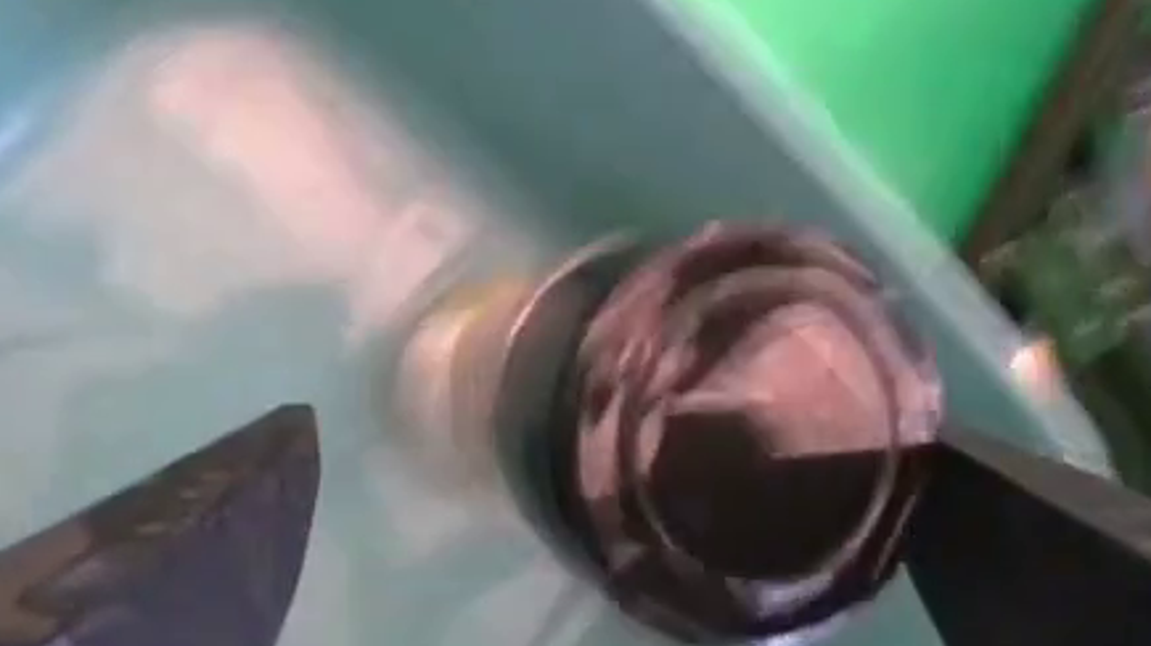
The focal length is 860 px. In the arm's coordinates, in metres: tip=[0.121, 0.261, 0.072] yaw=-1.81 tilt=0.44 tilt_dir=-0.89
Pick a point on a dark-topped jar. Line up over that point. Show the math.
Dark-topped jar: at (731, 424)
Spot straight below the gripper: (615, 440)
Gap right in the picture ~ 0.004 m
Gap up in the picture ~ 0.006 m
Picture right, in the arm's axes = (cos(yaw), sin(yaw)) = (cos(-1.81), sin(-1.81)) = (-0.237, -0.972)
Picture up, in the arm's axes = (-sin(yaw), cos(yaw)) = (0.972, -0.237)
Move = gap right * picture right + gap up * picture up = 0.004 * (-0.237, -0.972) + 0.006 * (0.972, -0.237) = (0.005, -0.005) m
Target = tip + move = (0.121, 0.261) + (0.005, -0.005) = (0.126, 0.256) m
Distance to move = sqrt(0.005**2 + (-0.005)**2) = 0.007 m
Already lined up (within 0.02 m)? 0.007 < 0.02, so yes
